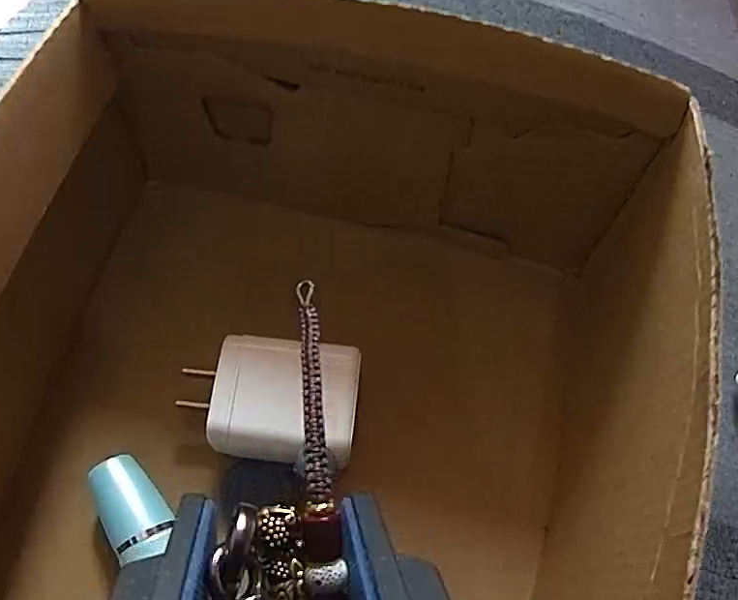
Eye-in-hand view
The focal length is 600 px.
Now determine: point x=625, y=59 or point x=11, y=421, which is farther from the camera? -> point x=625, y=59
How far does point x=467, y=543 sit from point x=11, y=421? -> approximately 0.181 m
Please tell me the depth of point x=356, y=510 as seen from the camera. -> approximately 0.111 m
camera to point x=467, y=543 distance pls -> approximately 0.207 m
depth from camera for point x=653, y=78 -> approximately 0.163 m
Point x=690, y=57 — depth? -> approximately 0.349 m
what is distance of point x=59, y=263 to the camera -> approximately 0.210 m
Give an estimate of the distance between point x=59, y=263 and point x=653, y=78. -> approximately 0.222 m
